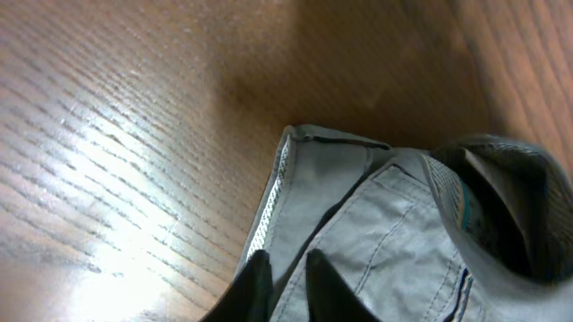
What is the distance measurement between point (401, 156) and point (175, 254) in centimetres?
12.4

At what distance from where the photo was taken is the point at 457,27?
0.14 metres

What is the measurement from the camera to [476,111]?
0.16m

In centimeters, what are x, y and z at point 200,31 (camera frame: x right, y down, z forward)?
(-3.5, -5.2, 11.6)

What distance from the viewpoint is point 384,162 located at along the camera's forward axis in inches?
5.87

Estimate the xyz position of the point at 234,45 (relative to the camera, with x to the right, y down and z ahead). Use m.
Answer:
(-0.023, -0.049, 0.121)

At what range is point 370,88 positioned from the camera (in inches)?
5.54

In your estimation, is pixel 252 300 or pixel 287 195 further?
pixel 287 195

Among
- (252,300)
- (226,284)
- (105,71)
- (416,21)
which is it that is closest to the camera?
(252,300)

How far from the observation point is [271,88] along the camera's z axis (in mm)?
130

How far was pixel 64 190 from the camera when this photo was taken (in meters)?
0.12

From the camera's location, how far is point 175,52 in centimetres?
11.6

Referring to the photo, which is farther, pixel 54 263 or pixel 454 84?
pixel 454 84

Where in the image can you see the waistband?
[479, 204]

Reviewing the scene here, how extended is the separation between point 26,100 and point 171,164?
0.06 m

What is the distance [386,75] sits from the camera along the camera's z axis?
141 mm

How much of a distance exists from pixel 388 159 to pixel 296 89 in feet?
0.19

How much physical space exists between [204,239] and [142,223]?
0.097 ft
